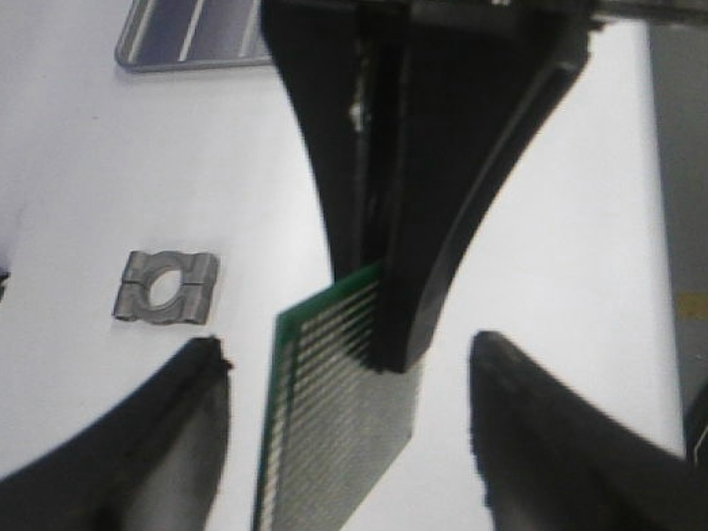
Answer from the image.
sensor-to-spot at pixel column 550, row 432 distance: 8.8 cm.
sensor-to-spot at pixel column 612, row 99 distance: 33.3 cm.
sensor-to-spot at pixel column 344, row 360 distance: 11.7 cm.
